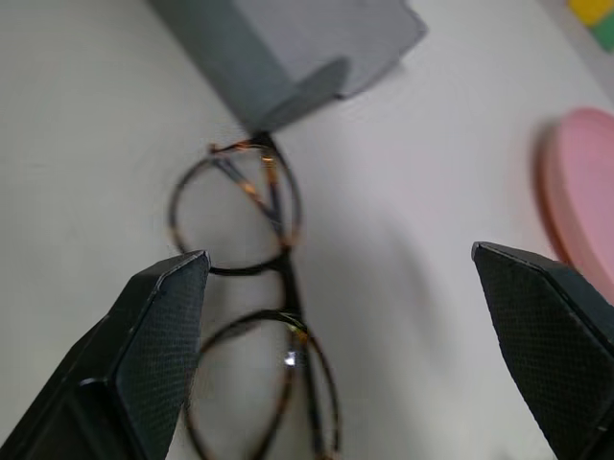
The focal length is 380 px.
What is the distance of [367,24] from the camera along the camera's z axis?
22.0 cm

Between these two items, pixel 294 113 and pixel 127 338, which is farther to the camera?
pixel 294 113

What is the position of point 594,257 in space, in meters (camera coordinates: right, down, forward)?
(0.172, 0.016, 0.222)

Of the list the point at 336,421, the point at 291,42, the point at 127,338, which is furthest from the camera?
the point at 291,42

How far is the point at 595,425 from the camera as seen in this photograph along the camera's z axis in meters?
0.06

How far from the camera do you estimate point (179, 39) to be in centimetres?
16.5

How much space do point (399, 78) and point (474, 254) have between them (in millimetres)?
164

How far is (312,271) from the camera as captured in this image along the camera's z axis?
0.505ft

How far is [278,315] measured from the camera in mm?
141

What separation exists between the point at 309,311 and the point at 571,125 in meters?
0.28

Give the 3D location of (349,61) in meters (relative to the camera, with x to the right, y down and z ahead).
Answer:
(0.026, -0.093, 0.209)

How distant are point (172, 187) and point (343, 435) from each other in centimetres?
11.0

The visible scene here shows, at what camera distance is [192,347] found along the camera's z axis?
0.09m

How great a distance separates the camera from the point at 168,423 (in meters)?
0.07

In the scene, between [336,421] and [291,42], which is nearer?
[336,421]

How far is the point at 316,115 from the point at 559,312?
0.15m

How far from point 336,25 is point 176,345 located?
0.21 m

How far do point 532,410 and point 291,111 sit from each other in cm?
13.9

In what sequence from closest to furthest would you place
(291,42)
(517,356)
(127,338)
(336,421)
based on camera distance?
(127,338), (517,356), (336,421), (291,42)

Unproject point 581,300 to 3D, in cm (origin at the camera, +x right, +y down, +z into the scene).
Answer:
(4.8, 1.2, 6.4)

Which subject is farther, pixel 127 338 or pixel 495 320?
pixel 495 320

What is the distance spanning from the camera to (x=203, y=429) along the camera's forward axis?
0.381 feet

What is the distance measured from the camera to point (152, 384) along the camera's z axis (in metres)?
0.07
